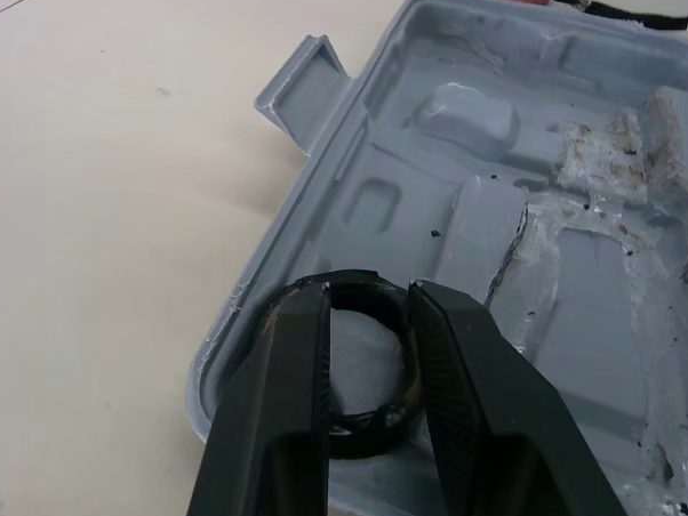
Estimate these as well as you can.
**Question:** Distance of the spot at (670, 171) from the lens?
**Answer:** It's about 13.4 cm away.

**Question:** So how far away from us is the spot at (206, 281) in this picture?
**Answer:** Roughly 11.5 cm.

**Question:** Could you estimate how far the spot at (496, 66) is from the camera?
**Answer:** Roughly 17.1 cm.

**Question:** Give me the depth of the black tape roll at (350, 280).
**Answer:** Roughly 10.8 cm.

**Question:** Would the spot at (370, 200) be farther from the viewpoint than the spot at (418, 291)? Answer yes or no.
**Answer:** yes

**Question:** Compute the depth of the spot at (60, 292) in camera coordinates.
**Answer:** I'd estimate 11.5 cm.

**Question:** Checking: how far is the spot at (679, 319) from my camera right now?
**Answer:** The depth is 11.1 cm.

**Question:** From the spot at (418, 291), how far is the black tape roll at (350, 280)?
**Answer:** Straight line: 1.9 cm.

